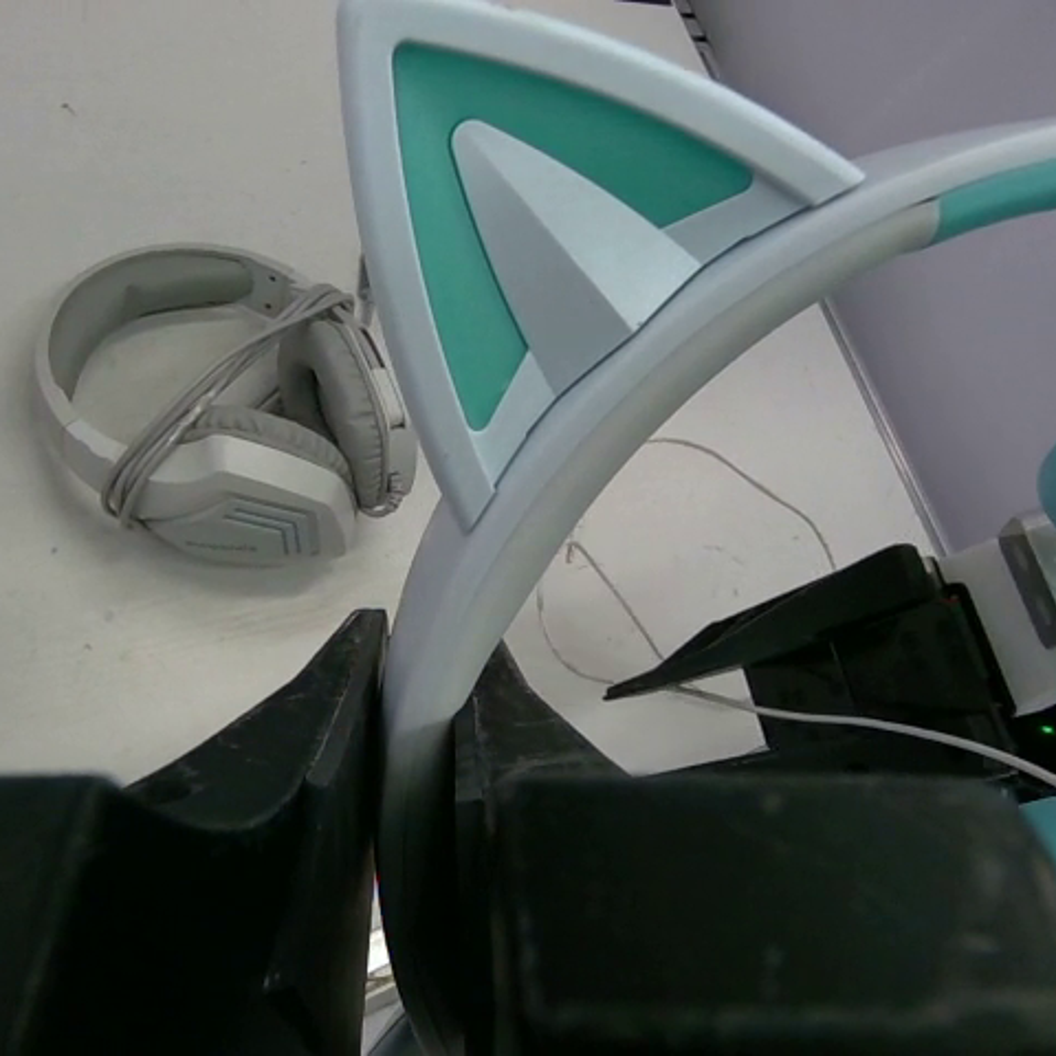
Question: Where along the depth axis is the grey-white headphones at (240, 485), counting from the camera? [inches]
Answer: 16in

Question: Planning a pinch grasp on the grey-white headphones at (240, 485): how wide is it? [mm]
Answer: 206mm

